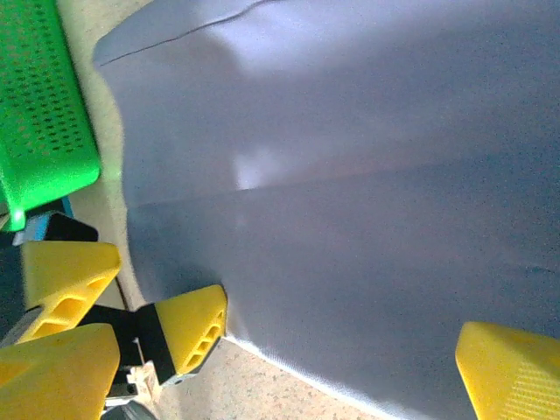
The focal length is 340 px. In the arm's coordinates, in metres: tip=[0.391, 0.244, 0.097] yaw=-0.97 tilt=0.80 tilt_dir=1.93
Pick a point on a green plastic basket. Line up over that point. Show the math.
Green plastic basket: pixel (49, 157)
Spot straight below the gripper: (417, 255)
Error right in the image ≈ -0.357 m
Error up in the image ≈ 0.018 m
Image right, in the arm's axes = (cos(yaw), sin(yaw)) = (cos(-0.97), sin(-0.97)) = (0.565, -0.825)
Image up, in the arm's axes = (-sin(yaw), cos(yaw)) = (0.825, 0.565)
Move = error right · image right + error up · image up = -0.357 · (0.565, -0.825) + 0.018 · (0.825, 0.565) = (-0.187, 0.305) m
New position = tip + move = (0.391, 0.244) + (-0.187, 0.305) = (0.204, 0.549) m
Length of the move = √((-0.187)² + 0.305²) = 0.358 m
Lined up before the move (within 0.02 m)? 0.358 ≥ 0.02, so no
